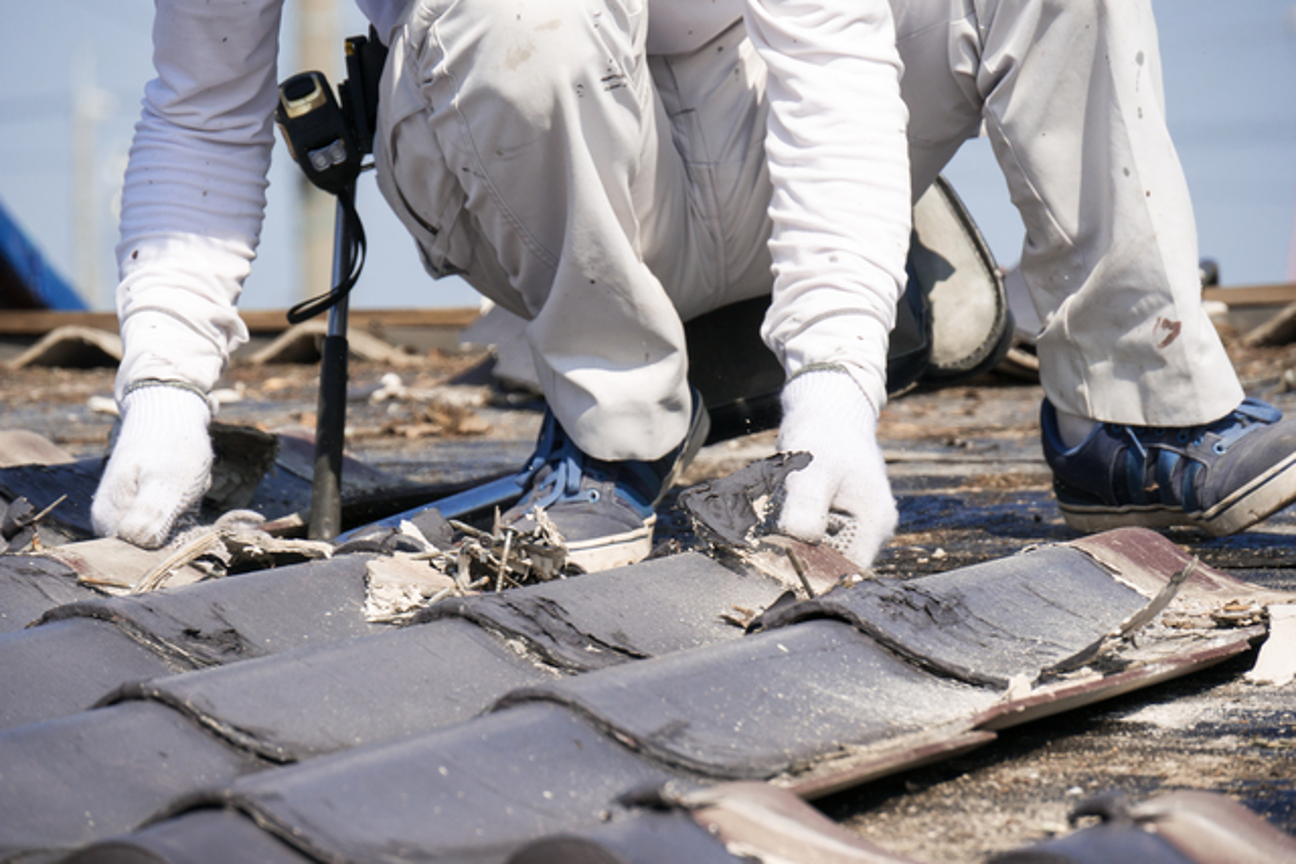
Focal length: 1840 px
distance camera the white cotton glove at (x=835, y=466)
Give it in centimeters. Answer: It's 125.8 cm away.
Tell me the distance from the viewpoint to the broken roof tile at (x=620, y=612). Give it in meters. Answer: 1.128 m.
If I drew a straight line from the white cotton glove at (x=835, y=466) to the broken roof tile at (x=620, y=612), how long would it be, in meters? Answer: The distance is about 0.213 m.
